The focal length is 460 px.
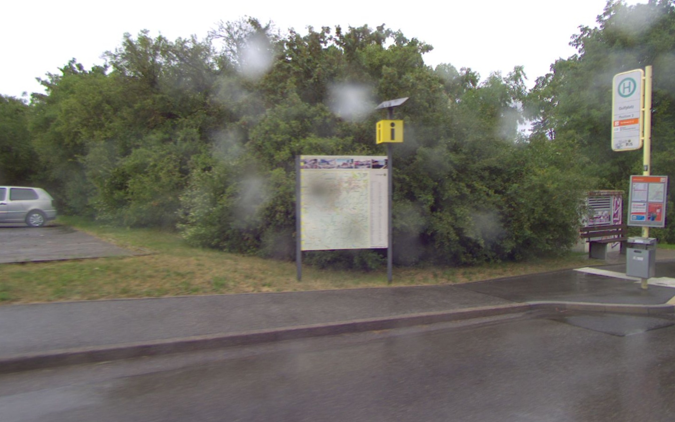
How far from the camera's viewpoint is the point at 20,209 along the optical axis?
15.5 metres

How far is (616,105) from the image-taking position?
845 centimetres

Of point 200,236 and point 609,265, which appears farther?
point 609,265

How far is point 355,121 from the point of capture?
9180 millimetres

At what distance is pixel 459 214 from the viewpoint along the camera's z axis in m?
9.16

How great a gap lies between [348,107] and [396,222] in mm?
4452

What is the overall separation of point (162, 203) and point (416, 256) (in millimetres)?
6968

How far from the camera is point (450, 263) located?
973 centimetres

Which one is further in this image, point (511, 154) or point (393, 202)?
point (511, 154)

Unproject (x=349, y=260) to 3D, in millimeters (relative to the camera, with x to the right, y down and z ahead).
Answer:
(222, 937, 9053)

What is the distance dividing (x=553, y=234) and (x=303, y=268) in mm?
5655

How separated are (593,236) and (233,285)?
1228 cm

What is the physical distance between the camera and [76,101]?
15.1 metres

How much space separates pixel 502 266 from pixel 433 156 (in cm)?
266

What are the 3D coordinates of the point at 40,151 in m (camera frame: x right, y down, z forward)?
(-15.95, -3.06, 24.31)

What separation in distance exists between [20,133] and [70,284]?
23.7 metres

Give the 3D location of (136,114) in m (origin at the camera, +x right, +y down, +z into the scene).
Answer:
(-7.44, -3.45, 16.89)

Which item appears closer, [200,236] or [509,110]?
[200,236]

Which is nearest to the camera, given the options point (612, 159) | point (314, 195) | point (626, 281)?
point (314, 195)

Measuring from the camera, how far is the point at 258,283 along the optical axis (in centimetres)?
705

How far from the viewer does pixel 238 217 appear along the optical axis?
9.64m

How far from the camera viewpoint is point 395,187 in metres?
9.03

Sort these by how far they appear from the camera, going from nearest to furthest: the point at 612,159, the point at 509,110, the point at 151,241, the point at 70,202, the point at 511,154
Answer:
1. the point at 151,241
2. the point at 511,154
3. the point at 509,110
4. the point at 70,202
5. the point at 612,159
